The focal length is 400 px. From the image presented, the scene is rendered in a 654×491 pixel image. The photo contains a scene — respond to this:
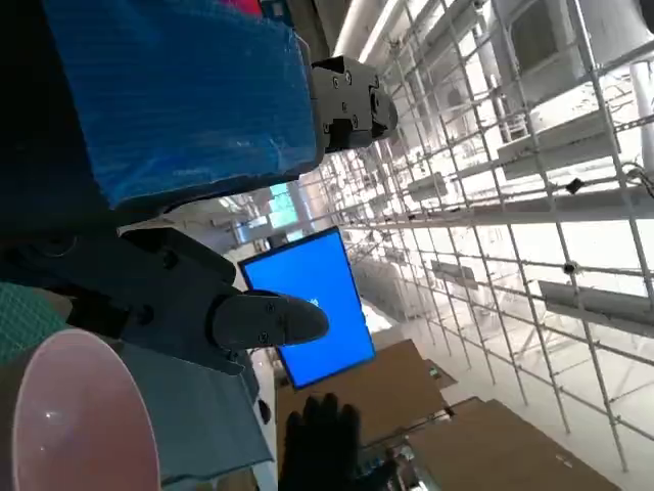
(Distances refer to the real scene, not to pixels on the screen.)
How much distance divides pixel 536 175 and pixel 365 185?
315.1cm

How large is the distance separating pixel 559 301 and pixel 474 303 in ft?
4.17

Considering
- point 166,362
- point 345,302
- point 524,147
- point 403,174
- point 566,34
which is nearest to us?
point 166,362

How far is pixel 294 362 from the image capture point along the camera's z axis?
1368 millimetres

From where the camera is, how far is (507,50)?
2.98m

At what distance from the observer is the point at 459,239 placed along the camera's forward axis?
4616mm

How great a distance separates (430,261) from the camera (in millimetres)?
5302

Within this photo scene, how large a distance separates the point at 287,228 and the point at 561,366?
356.2cm

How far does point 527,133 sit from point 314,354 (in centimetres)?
263.0

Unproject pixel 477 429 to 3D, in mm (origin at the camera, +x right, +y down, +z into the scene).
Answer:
(1364, 1625, 3572)

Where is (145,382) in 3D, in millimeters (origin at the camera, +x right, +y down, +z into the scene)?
(-470, 350, 1039)

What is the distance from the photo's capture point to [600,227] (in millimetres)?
2800

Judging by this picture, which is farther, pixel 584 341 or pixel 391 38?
pixel 391 38

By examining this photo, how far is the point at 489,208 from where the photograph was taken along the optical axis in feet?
12.43

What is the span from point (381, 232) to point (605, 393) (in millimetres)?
3621

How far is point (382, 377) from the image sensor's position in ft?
13.25

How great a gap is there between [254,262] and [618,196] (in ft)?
7.93

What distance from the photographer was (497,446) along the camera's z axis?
3.32 m

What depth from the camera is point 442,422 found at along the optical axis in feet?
12.34

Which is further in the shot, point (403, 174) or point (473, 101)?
point (403, 174)

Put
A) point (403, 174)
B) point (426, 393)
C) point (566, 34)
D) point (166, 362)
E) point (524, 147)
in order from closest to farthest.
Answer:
point (166, 362), point (566, 34), point (524, 147), point (426, 393), point (403, 174)

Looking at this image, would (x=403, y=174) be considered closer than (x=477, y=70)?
No

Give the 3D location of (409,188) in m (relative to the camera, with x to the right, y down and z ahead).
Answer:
(1.070, -0.760, 5.143)
